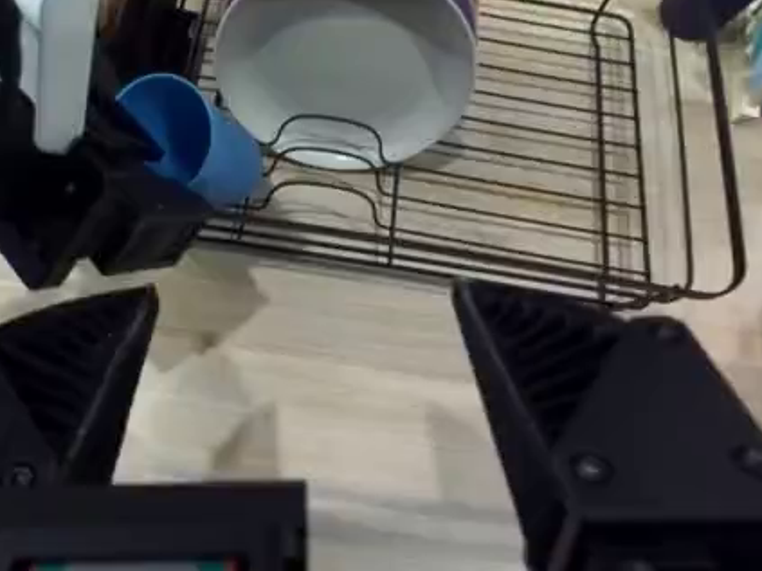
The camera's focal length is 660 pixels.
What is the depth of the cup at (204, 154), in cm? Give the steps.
Physical span: about 10.4 cm
Edges: (124, 88), (252, 193)
Apparent span = sqrt((252 - 124)^2 + (193 - 88)^2) = 166 px
Depth = focal length * physical span / apparent span = 660 * 10.4 / 166 = 41.3 cm
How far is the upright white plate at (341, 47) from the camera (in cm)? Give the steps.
Physical span: about 16.9 cm
Edges: (217, 61), (474, 61)
Apparent span = 474 - 217 = 257 px
Depth = focal length * physical span / apparent span = 660 * 16.9 / 257 = 43.4 cm
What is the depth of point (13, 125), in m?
0.24
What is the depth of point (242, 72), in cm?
46.0
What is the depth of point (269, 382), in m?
0.45
